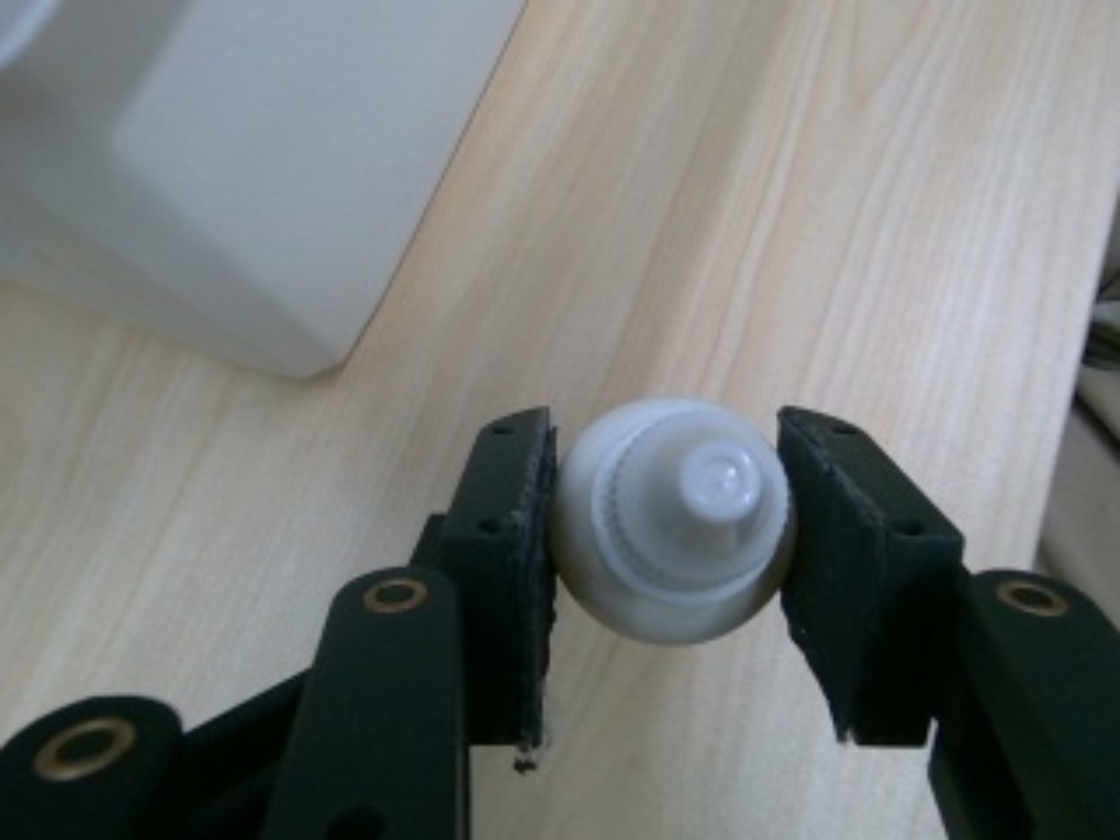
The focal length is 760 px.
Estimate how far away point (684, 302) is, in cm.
18.6
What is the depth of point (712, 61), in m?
0.20
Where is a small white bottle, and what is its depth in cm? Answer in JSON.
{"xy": [673, 519], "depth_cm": 8.2}
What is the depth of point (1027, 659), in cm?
6.1
